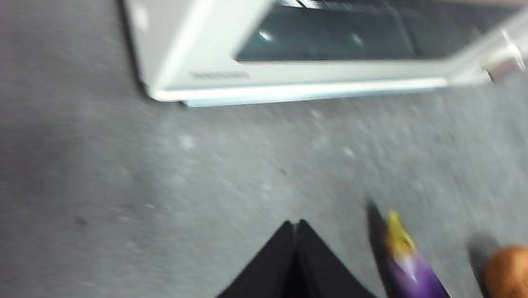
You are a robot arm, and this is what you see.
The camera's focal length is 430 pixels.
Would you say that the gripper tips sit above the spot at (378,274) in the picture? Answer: yes
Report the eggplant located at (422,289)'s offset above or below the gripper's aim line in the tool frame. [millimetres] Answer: down by 167 millimetres
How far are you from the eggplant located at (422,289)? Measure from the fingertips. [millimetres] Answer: 258 millimetres
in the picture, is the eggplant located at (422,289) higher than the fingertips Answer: no
